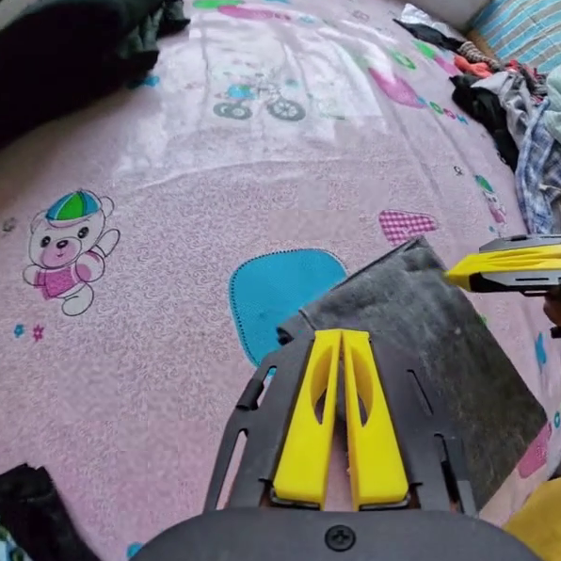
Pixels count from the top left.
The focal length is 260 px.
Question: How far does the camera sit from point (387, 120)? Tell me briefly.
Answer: Point (387, 120) appears at a camera distance of 41.0 cm.

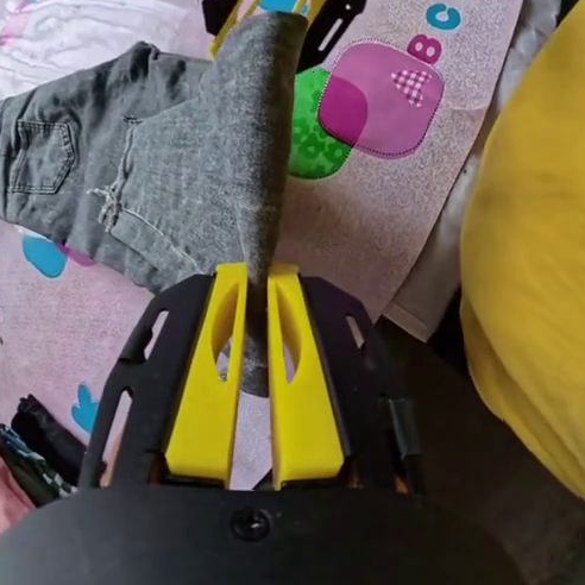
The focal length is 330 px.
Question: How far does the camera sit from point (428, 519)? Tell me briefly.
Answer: Point (428, 519) appears at a camera distance of 5.2 cm.

